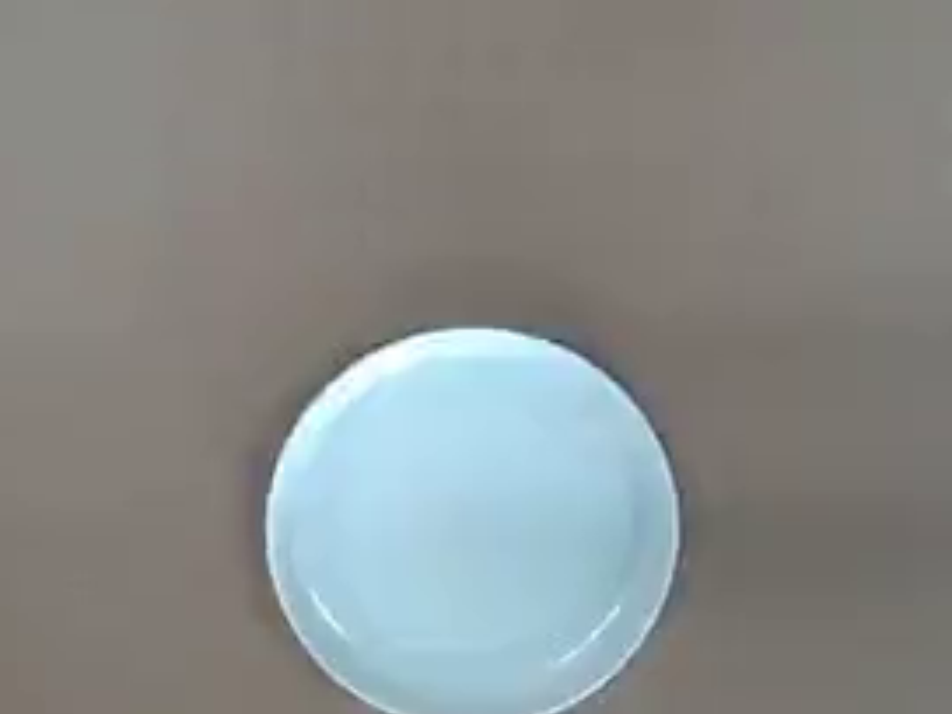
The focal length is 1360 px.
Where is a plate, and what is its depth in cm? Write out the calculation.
Location: (474, 502)
Endpoints: (267, 530), (677, 530)
Size in the image = 677 − 267 = 410 px
True size ≈ 18.4 cm
Depth = focal length × true size / size in the image = 1360 × 18.4 / 410 = 61.0 cm
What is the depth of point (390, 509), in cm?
62.1
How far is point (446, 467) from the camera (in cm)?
61.7
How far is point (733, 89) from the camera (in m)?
0.598
